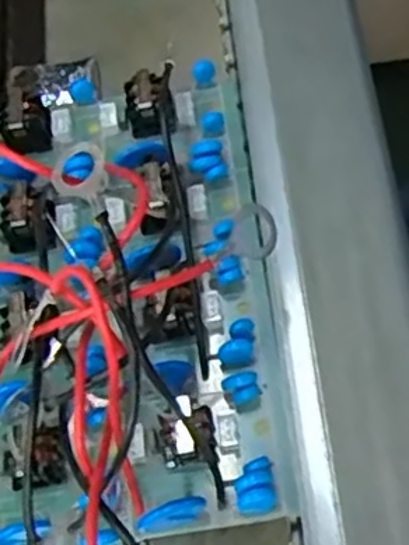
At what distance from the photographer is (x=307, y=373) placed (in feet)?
0.821

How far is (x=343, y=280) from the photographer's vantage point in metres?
0.254

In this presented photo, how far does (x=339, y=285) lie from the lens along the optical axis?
0.833 feet

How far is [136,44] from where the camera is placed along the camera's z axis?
17.48 inches

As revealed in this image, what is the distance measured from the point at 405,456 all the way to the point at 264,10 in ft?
0.560

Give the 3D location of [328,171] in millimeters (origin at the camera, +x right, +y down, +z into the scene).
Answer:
(42, -34, 271)

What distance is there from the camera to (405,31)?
1046mm

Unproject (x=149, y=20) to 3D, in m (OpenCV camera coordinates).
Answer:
(-0.031, -0.141, 0.448)

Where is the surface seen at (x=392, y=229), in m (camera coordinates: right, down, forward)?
(0.062, -0.014, 0.261)

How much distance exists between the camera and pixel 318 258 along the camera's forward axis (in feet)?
0.849

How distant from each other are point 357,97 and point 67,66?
195 mm

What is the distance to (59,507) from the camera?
0.248m

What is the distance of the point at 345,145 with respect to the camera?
0.274m

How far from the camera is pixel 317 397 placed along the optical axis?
0.247 metres
